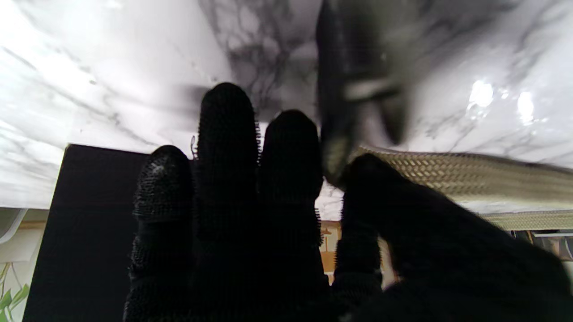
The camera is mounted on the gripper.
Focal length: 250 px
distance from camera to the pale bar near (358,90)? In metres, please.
0.095
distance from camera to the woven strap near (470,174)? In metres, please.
0.153
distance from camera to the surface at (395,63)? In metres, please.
0.082
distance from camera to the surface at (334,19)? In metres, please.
0.066
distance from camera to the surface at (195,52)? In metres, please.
0.078
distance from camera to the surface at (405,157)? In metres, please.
0.153
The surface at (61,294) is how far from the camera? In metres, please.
0.125
